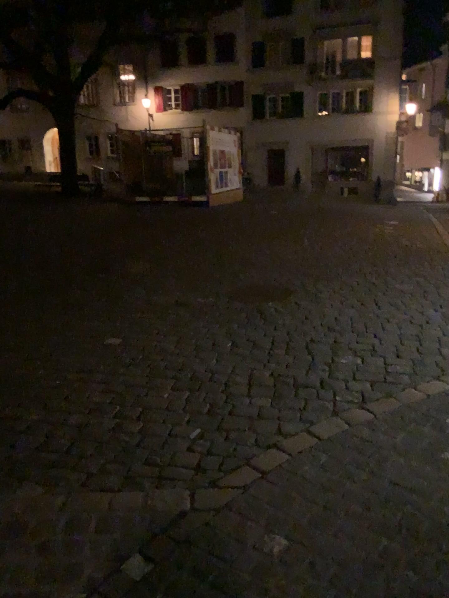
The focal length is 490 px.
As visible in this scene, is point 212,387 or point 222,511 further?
point 212,387

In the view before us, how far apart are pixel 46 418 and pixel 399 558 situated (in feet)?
6.58

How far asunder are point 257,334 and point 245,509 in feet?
6.82

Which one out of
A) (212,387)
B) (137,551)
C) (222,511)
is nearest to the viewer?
(137,551)

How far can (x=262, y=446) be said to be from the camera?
8.28 ft

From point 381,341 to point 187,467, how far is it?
1966 mm

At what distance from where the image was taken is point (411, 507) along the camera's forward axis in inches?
78.8

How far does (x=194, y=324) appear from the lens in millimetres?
4316

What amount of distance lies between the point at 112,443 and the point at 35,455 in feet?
1.26

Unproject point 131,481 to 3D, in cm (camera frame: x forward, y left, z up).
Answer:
(229, 43, -88)

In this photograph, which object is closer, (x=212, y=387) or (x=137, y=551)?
(x=137, y=551)

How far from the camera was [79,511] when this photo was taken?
6.84 feet

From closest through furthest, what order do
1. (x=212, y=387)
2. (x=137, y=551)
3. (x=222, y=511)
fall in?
1. (x=137, y=551)
2. (x=222, y=511)
3. (x=212, y=387)

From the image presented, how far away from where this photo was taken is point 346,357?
3488 millimetres

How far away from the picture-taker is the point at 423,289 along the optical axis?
16.1 feet

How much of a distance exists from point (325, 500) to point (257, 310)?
103 inches

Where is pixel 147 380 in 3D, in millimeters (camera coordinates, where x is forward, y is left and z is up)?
(3305, 509, -591)

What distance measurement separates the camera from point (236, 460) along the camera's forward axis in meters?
2.42

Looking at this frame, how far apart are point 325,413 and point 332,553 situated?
105 centimetres

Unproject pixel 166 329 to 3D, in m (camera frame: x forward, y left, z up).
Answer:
(4.22, 0.49, -0.32)

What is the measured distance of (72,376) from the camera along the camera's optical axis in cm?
339

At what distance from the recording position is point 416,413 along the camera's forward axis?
106 inches
